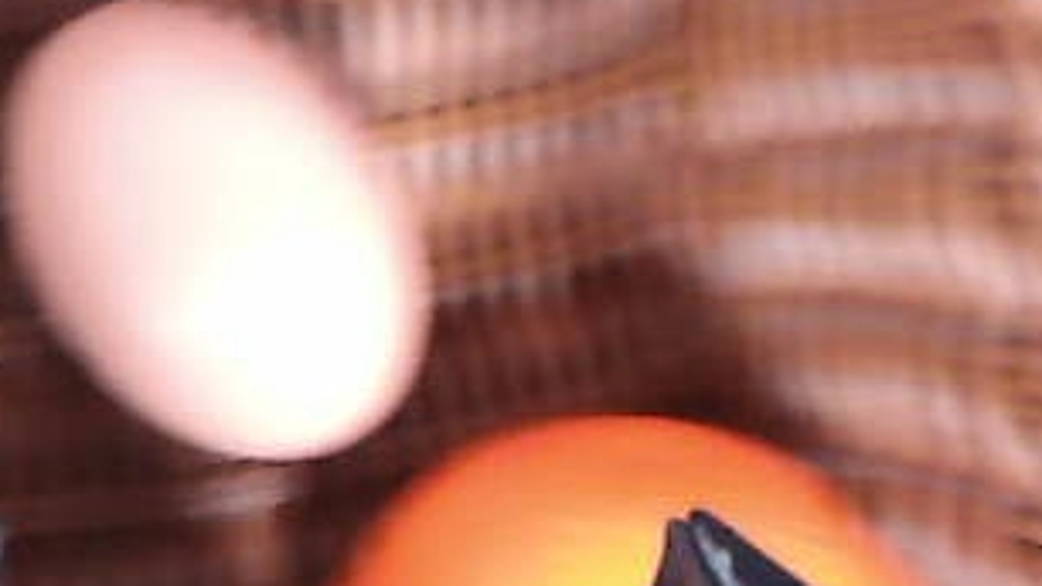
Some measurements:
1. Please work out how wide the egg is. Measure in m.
0.044 m
